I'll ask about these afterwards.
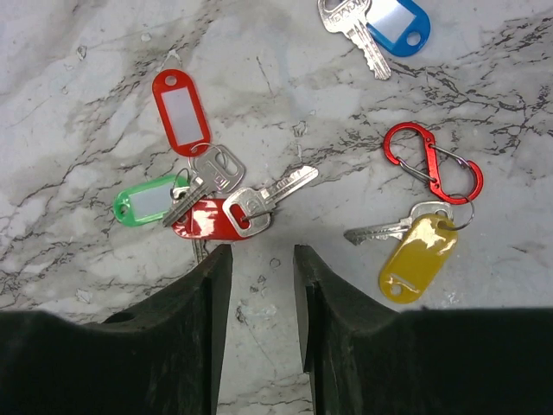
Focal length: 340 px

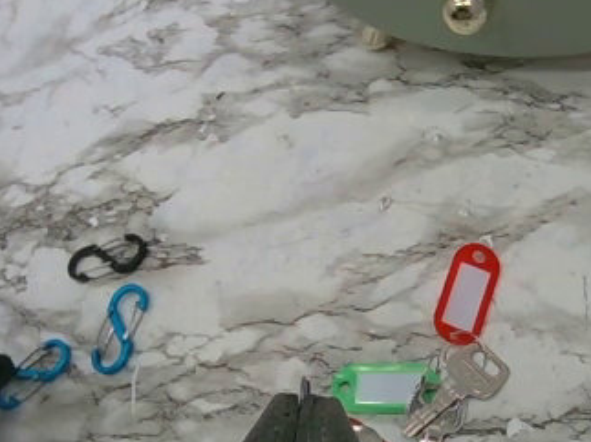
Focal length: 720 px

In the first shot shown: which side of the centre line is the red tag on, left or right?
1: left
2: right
1
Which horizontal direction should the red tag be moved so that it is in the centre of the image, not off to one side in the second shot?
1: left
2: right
1
